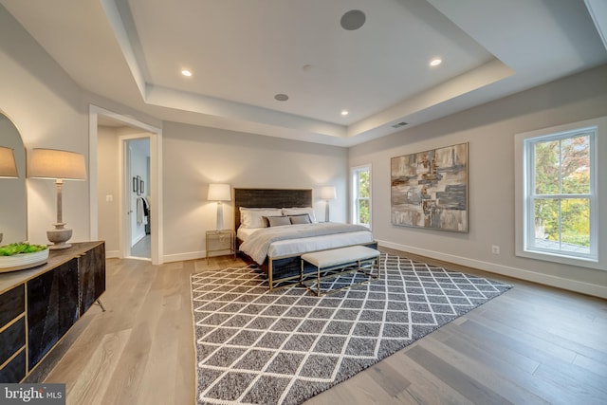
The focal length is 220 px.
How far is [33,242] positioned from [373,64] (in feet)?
13.2

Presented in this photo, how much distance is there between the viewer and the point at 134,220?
539 cm

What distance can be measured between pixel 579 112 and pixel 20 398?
5.41 metres

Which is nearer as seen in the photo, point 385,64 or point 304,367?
point 304,367

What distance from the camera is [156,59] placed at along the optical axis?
8.59ft

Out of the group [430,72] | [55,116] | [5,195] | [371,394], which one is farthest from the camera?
[430,72]

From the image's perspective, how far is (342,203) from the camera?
6.04 meters

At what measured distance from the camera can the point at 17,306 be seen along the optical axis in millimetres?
1180

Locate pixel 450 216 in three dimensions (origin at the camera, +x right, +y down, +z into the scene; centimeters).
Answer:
(258, 25, 383)

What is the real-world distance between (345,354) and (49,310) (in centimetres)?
205

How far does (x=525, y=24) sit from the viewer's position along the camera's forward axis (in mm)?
1939

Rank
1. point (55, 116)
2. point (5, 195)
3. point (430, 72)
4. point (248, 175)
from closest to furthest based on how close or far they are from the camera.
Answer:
point (5, 195) < point (55, 116) < point (430, 72) < point (248, 175)

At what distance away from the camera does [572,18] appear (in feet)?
6.15

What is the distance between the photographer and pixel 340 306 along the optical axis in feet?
7.74

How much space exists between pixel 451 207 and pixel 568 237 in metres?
1.35

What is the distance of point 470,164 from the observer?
11.8ft

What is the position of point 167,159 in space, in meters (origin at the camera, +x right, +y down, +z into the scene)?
(-2.48, -0.78, 3.99)

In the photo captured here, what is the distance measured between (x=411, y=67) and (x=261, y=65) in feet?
6.35

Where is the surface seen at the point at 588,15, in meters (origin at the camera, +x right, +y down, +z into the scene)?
(2.38, -1.56, 1.82)

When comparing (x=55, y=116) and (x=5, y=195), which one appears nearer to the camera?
(x=5, y=195)

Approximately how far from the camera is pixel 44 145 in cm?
207

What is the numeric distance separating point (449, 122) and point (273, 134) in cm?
334
